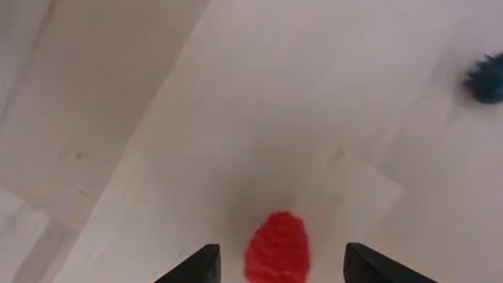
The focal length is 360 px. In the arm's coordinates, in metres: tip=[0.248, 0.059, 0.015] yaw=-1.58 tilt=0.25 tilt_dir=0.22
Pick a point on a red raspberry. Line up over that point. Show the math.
Red raspberry: pixel (279, 252)
Spot straight below the gripper: (274, 249)
Gap right in the picture ≈ 0.002 m
Gap up in the picture ≈ -0.001 m
Picture right, in the arm's axes = (cos(yaw), sin(yaw)) = (cos(-1.58), sin(-1.58)) = (-0.009, -1.000)
Picture up, in the arm's axes = (-sin(yaw), cos(yaw)) = (1.000, -0.009)
Move = gap right * picture right + gap up * picture up = 0.002 * (-0.009, -1.000) + (-0.001) * (1.000, -0.009) = (-0.001, -0.002) m
New position = tip + move = (0.248, 0.059) + (-0.001, -0.002) = (0.247, 0.057) m
Length of the move = sqrt((-0.001)^2 + (-0.002)^2) = 0.002 m
Lined up before the move (within 0.02 m)? 0.002 < 0.02, so yes
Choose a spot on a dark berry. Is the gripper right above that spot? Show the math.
Dark berry: pixel (494, 77)
Spot straight below the gripper: (274, 249)
Gap right in the picture ≈ 0.071 m
Gap up in the picture ≈ 0.057 m
Picture right, in the arm's axes = (cos(yaw), sin(yaw)) = (cos(-1.58), sin(-1.58)) = (-0.009, -1.000)
Picture up, in the arm's axes = (-sin(yaw), cos(yaw)) = (1.000, -0.009)
Move = gap right * picture right + gap up * picture up = 0.071 * (-0.009, -1.000) + 0.057 * (1.000, -0.009) = (0.056, -0.072) m
New position = tip + move = (0.248, 0.059) + (0.056, -0.072) = (0.304, -0.013) m
Length of the move = sqrt(0.056^2 + (-0.072)^2) = 0.091 m
Lined up (within 0.02 m)? 0.091 >= 0.02, so no
